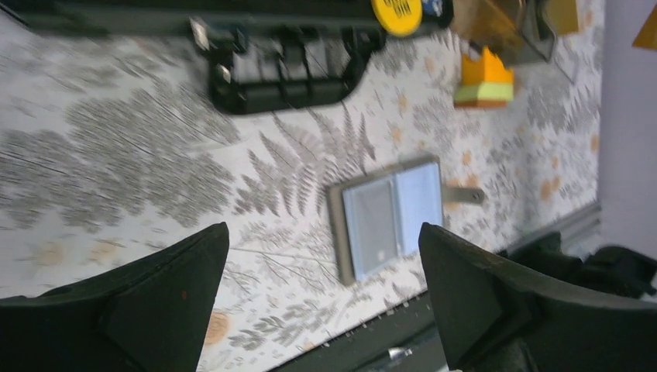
Camera distance of the spot at (x=628, y=254)?
Depth: 45.1cm.
Camera distance of the spot at (x=603, y=264)?
Depth: 45.0cm.
Camera distance of the spot at (x=84, y=34)?
Depth: 19.6cm.
Camera distance of the spot at (x=404, y=185)?
Depth: 36.1cm.
Camera distance of the spot at (x=407, y=39)?
Depth: 34.6cm.
Camera distance of the spot at (x=26, y=118)?
Depth: 19.4cm.
Distance of the spot at (x=100, y=256) from the lens?
Roughly 22.0cm from the viewpoint.
